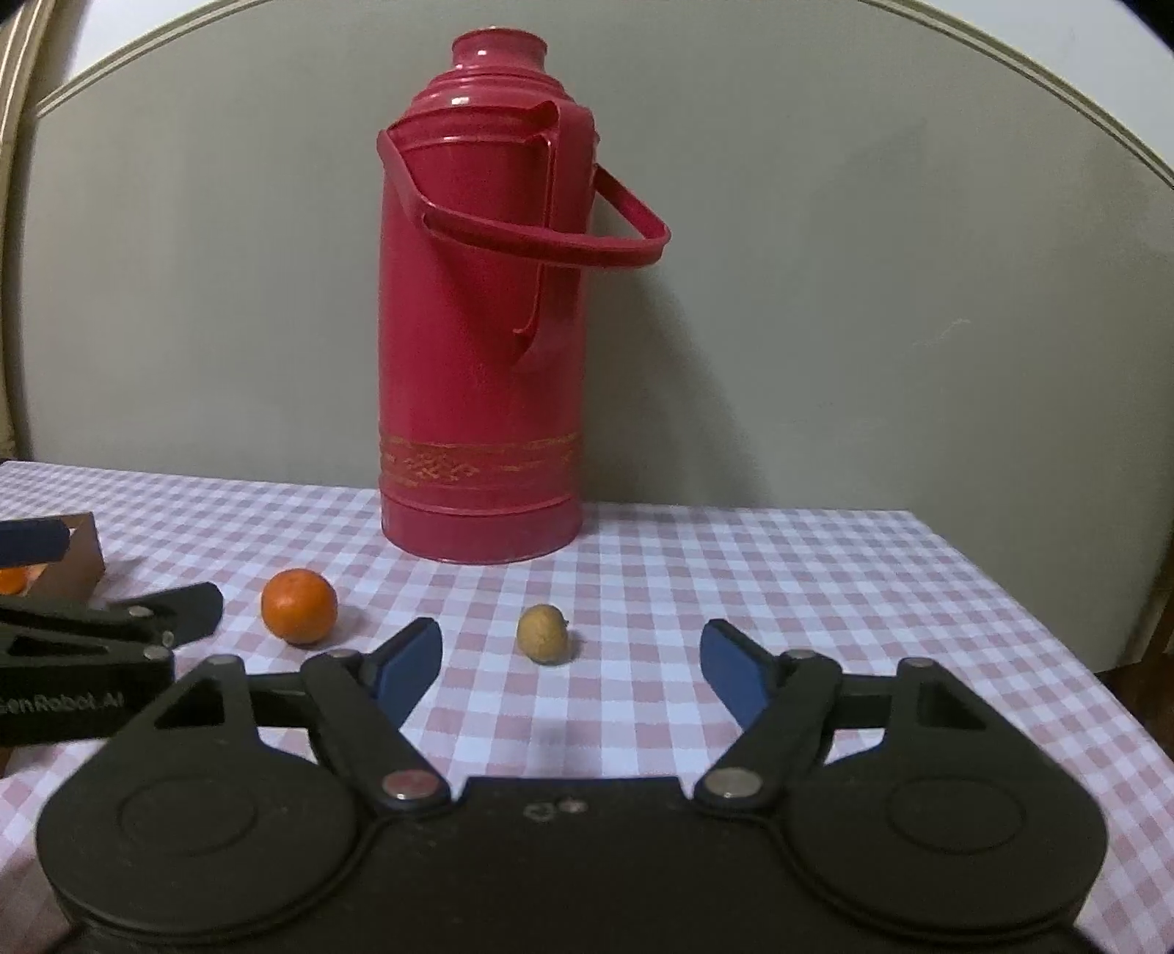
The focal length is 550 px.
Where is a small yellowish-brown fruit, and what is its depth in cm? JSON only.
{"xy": [544, 633], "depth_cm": 24.9}
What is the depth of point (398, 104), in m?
0.381
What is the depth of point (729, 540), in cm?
40.0
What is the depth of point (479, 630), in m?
0.282
